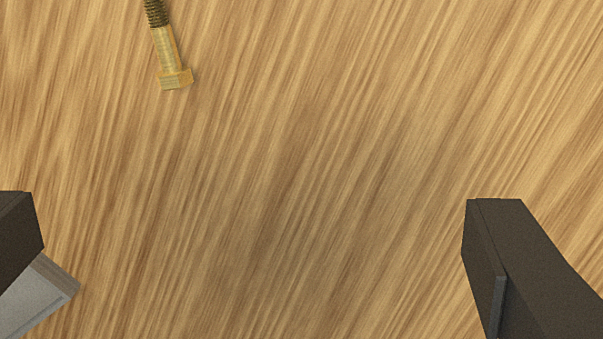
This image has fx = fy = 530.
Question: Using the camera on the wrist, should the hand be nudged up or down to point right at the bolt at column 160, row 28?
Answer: up

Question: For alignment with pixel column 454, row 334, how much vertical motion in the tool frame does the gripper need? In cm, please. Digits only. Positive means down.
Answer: +14.0

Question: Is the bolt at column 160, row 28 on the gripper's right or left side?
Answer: left

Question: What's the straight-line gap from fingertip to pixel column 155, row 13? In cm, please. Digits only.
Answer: 11.7

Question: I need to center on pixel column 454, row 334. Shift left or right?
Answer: right

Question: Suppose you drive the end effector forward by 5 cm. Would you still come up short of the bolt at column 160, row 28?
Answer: Yes.

